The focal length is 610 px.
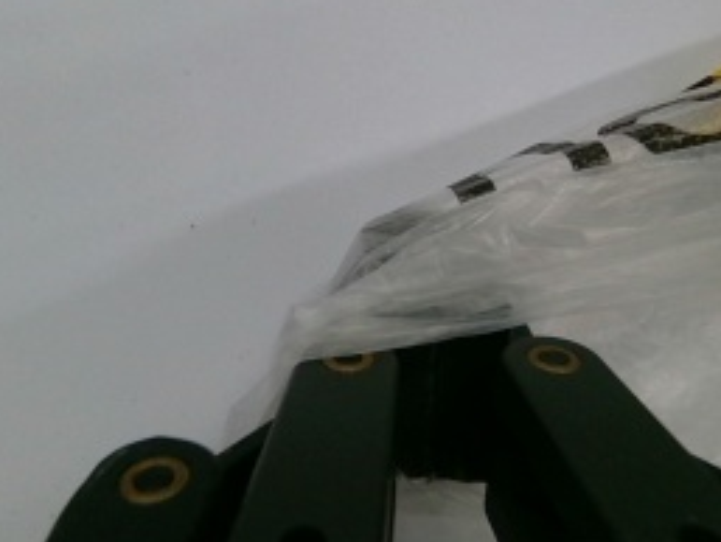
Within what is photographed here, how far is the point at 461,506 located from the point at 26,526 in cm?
6.6

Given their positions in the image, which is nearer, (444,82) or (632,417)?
(632,417)

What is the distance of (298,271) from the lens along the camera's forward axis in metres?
0.11

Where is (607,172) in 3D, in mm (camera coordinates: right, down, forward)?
(45, -18, 111)

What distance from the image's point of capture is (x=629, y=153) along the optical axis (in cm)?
11.4

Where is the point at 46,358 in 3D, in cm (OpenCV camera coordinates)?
(-5.2, 1.5, 10.1)

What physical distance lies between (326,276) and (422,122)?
0.04 m

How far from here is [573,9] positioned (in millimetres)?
147

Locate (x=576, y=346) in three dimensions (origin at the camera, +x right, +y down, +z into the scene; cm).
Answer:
(2.8, 1.0, 7.9)

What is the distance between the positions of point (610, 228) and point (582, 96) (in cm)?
4.3

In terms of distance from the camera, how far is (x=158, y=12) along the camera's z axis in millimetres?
127

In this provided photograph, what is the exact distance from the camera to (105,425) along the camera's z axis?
9.9 cm

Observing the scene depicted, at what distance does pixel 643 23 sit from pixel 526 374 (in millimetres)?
117

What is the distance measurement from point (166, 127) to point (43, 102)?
0.02 metres

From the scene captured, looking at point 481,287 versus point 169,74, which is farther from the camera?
point 169,74

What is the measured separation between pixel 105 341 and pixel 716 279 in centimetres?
10.9

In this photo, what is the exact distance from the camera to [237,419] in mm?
100

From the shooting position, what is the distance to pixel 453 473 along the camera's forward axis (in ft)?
0.28

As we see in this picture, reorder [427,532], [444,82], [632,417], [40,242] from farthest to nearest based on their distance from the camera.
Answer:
[444,82], [40,242], [427,532], [632,417]

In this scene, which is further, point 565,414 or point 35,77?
point 35,77

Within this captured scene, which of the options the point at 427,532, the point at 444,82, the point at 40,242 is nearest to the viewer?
the point at 427,532

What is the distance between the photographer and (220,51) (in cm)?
12.6

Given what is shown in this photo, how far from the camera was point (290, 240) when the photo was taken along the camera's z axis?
0.375 feet
